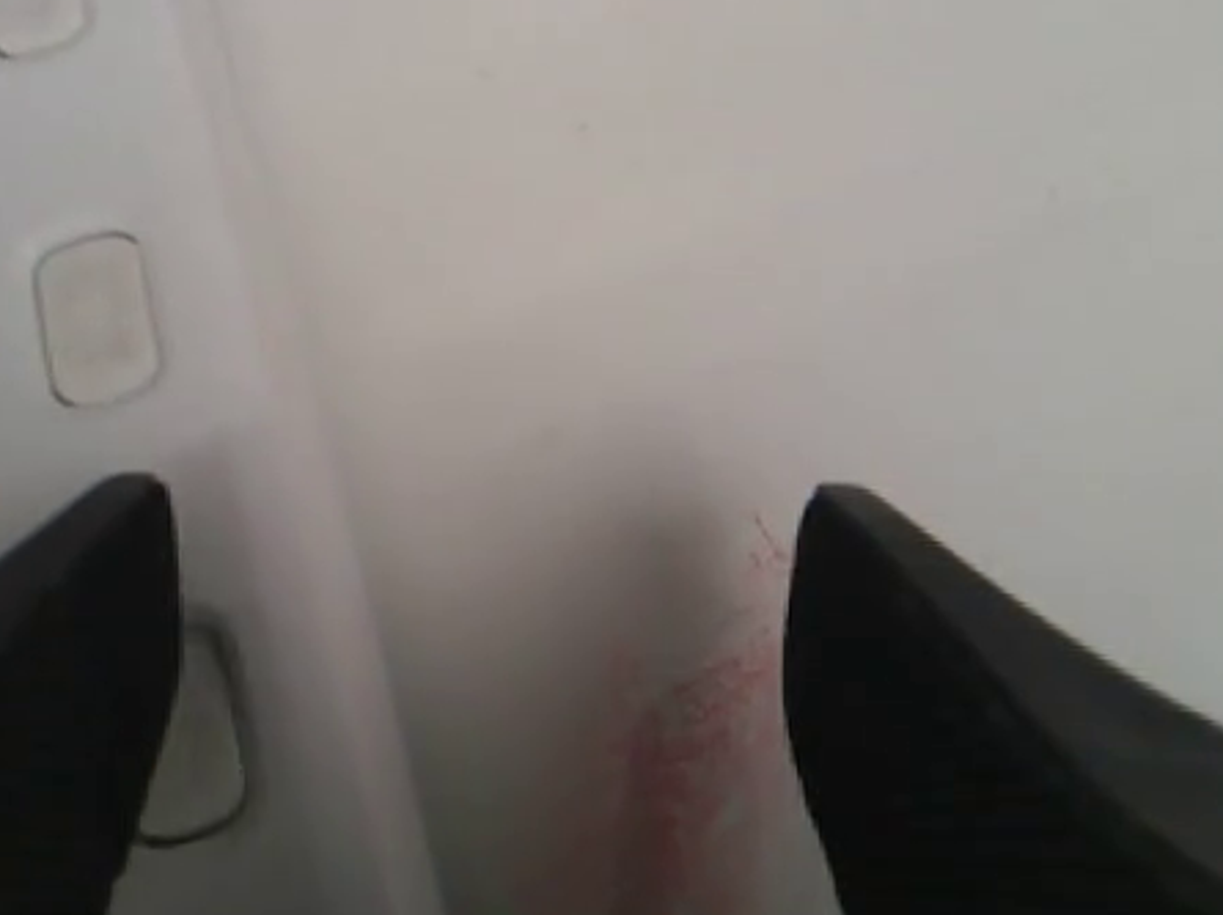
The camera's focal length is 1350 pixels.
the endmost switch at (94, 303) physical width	12 mm
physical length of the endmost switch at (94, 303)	18 mm
